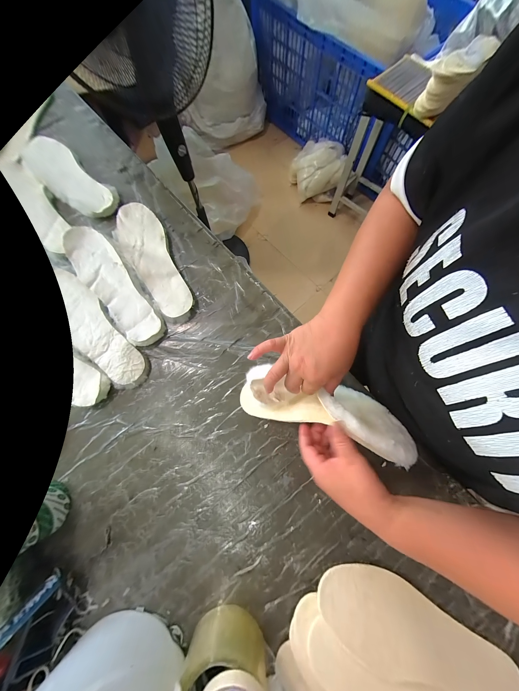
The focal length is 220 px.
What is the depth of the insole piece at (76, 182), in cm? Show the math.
Opposite edges: (28, 142), (112, 214)
Real span ≈ 23.6 cm
Span in pixels = sqrt((112 - 28)^2 + (214 - 142)^2) = 111 px
Distance from the camera = focal length * real span / span in pixels = 220 * 23.6 / 111 = 46.8 cm
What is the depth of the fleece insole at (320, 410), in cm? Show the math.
Opposite edges: (242, 389), (417, 451)
Real span ≈ 28.8 cm
Span in pixels = sqrt((417 - 242)^2 + (451 - 389)^2) = 186 px
Distance from the camera = focal length * real span / span in pixels = 220 * 28.8 / 186 = 34.1 cm
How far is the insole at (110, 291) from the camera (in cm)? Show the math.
Opposite edges: (72, 227), (151, 344)
Real span ≈ 26.9 cm
Span in pixels = sqrt((151 - 72)^2 + (344 - 227)^2) = 141 px
Distance from the camera = focal length * real span / span in pixels = 220 * 26.9 / 141 = 42.0 cm
